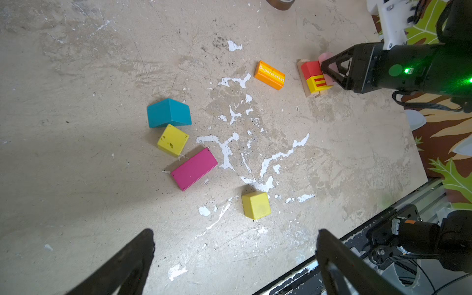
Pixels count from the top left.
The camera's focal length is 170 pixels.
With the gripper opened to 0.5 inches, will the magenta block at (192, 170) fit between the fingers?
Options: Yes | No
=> No
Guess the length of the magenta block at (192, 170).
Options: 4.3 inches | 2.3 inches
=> 2.3 inches
